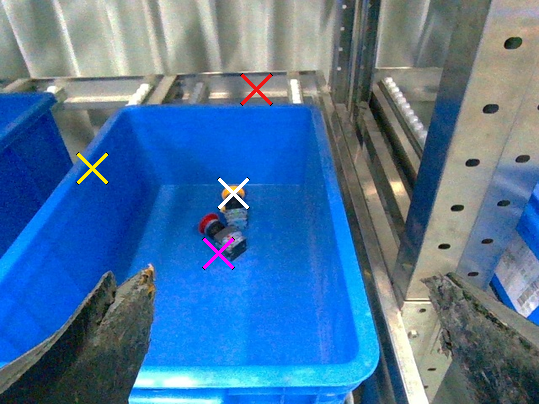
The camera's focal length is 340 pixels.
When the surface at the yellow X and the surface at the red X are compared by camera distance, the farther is the surface at the red X.
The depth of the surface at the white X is 602 mm.
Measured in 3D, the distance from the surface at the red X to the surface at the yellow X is 701 mm.
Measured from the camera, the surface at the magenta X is 535 mm away.
